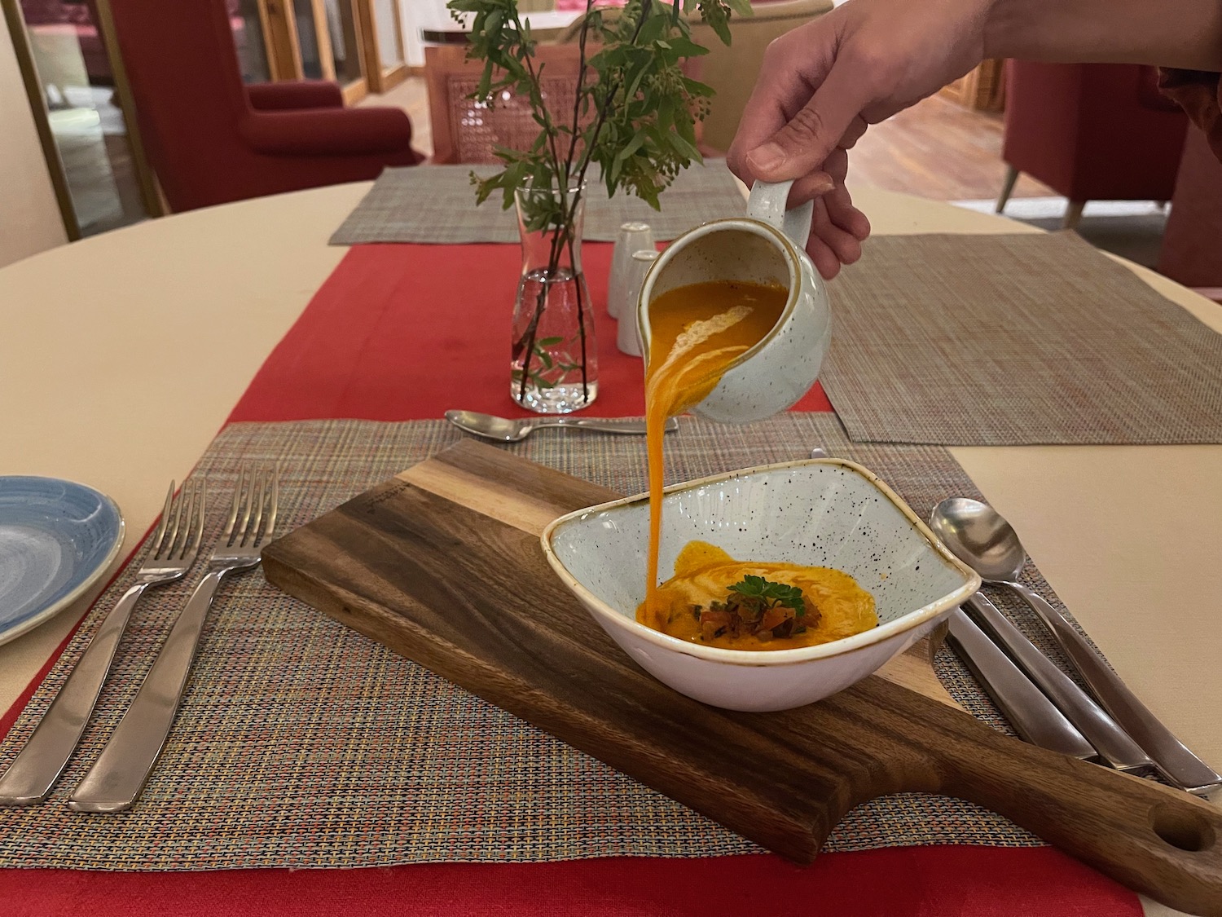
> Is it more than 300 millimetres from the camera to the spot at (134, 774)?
Yes
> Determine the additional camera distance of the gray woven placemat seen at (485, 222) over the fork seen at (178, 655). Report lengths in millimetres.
566
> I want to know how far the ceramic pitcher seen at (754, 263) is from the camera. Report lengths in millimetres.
630
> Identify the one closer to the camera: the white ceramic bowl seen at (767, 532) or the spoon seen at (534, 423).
white ceramic bowl
